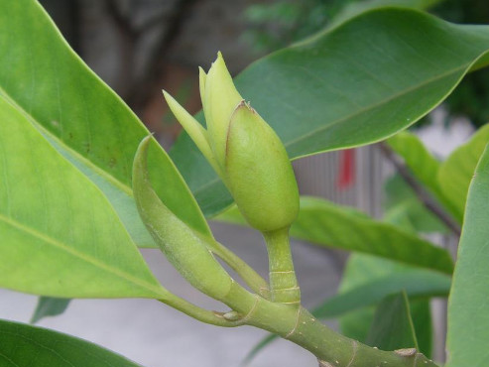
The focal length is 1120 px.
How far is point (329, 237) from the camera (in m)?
0.457
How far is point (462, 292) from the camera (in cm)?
22.1
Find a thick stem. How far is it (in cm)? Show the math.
Pixel: (282, 268)
Opposite edges: (276, 230), (289, 305)
Span in pixels = √((289 − 276)² + (305 − 230)²) = 76 px
True span ≈ 1.7 cm
Distance = focal length × true span ÷ span in pixels = 1120 × 1.7 ÷ 76 = 25.1 cm
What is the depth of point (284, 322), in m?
0.241
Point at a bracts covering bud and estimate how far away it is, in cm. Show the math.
Pixel: (242, 151)
Opposite edges: (200, 69), (286, 226)
Span in pixels = √((286 − 200)² + (226 − 69)²) = 179 px
True span ≈ 3.8 cm
Distance = focal length × true span ÷ span in pixels = 1120 × 3.8 ÷ 179 = 23.8 cm
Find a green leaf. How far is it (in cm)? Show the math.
Pixel: (359, 235)
Opposite edges: (220, 215), (450, 259)
Span in pixels = √((450 − 220)² + (259 − 215)²) = 234 px
True span ≈ 9.2 cm
Distance = focal length × true span ÷ span in pixels = 1120 × 9.2 ÷ 234 = 44.0 cm
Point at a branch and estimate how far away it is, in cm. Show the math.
Pixel: (421, 190)
Opposite edges: (380, 145), (460, 235)
Span in pixels = √((460 − 380)² + (235 − 145)²) = 120 px
True span ≈ 5.2 cm
Distance = focal length × true span ÷ span in pixels = 1120 × 5.2 ÷ 120 = 48.5 cm
